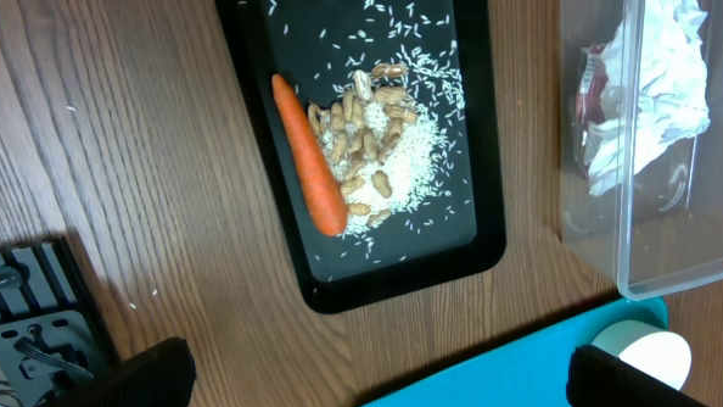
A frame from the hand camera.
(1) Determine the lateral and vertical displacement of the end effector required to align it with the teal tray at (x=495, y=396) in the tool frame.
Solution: 13.5 cm to the right and 32.3 cm down
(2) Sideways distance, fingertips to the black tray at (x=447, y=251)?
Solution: 6.4 cm to the right
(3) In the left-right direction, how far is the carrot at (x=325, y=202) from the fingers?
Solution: 4.7 cm to the left
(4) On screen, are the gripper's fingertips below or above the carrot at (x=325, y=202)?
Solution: below
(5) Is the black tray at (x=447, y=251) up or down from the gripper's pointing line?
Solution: down
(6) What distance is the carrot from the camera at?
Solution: approx. 32.4 cm
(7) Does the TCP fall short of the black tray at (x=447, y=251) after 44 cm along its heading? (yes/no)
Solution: no
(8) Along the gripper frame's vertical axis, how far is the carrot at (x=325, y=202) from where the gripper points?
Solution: 5.7 cm down
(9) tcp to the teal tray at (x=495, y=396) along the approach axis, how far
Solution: approx. 26.0 cm
